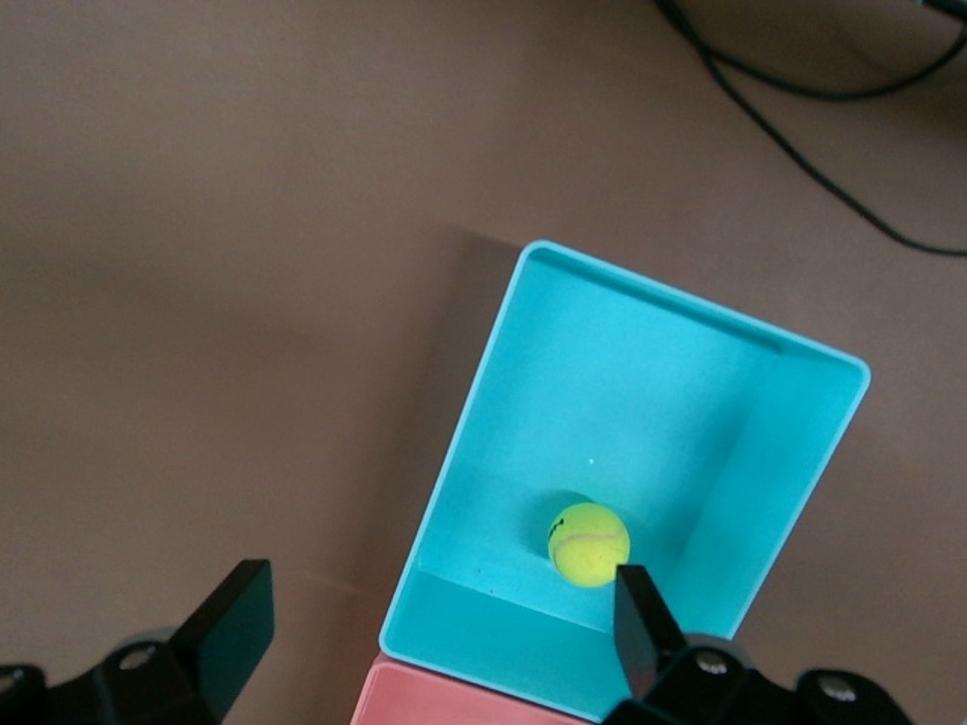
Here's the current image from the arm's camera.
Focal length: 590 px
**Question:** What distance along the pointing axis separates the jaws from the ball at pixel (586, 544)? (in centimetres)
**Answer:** 27.7 centimetres.

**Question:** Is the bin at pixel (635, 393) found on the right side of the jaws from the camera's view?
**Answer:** Yep.

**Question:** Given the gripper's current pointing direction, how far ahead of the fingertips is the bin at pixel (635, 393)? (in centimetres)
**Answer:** 32.2 centimetres.

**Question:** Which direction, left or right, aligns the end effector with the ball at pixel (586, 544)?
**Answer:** Right.

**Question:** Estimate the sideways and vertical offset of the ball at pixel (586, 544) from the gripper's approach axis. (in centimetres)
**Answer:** Right 9.1 centimetres / down 11.3 centimetres.

